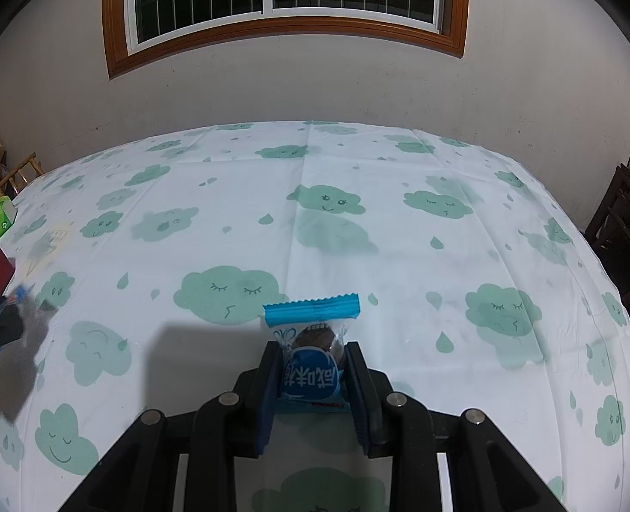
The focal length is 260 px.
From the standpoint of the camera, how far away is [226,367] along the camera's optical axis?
0.12 metres

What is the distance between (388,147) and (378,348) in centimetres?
28.6

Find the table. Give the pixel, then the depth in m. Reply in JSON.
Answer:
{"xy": [316, 241], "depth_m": 0.185}

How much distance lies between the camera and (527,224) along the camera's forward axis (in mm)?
221

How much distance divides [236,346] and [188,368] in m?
0.03

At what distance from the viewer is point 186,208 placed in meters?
0.22

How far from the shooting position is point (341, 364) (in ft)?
0.32

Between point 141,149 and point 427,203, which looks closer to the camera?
point 427,203

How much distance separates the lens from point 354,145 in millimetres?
321

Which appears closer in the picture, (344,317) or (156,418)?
(156,418)

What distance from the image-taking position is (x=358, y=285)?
0.515 ft

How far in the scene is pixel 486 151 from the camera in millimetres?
381

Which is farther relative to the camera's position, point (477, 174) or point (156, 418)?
point (477, 174)

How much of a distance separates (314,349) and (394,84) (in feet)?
3.55

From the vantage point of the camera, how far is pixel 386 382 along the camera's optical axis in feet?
0.27

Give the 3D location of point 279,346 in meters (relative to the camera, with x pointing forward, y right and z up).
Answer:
(0.105, -0.015, -0.037)

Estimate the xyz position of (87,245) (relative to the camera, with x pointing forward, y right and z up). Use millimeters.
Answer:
(185, -220, 16)

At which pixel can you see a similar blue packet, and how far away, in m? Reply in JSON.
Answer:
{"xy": [312, 352], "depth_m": 0.096}

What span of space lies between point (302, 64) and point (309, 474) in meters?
1.11
